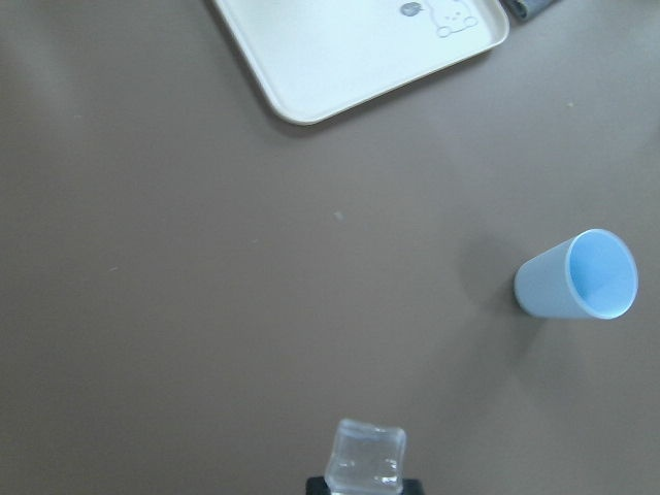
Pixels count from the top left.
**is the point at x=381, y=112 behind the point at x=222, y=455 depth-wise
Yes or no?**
Yes

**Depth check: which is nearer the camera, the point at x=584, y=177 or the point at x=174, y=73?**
The point at x=174, y=73

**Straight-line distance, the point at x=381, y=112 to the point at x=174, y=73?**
Roughly 19.9 centimeters

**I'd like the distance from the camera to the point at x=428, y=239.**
Roughly 46.4 centimeters

